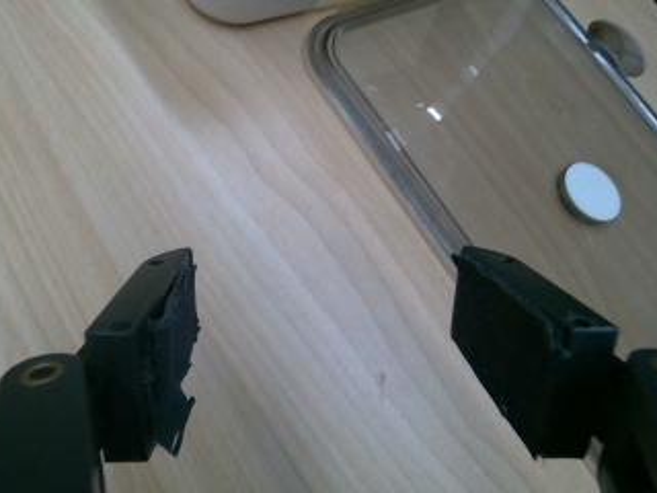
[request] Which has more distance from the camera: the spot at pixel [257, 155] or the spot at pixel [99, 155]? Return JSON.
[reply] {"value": "spot at pixel [257, 155]"}
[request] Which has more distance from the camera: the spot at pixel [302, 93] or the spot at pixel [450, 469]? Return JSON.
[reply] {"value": "spot at pixel [302, 93]"}
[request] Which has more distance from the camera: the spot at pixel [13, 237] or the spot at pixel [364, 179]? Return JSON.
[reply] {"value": "spot at pixel [364, 179]"}
